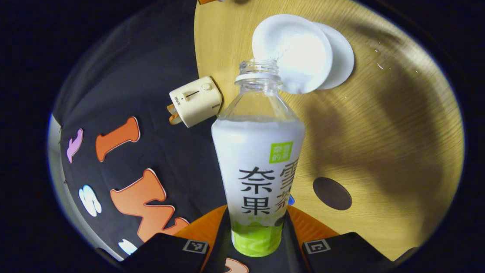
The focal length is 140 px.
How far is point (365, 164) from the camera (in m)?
0.112
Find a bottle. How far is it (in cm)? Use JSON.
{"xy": [258, 129], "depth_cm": 6.8}
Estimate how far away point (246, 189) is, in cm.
8.1
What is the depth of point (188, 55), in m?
0.397
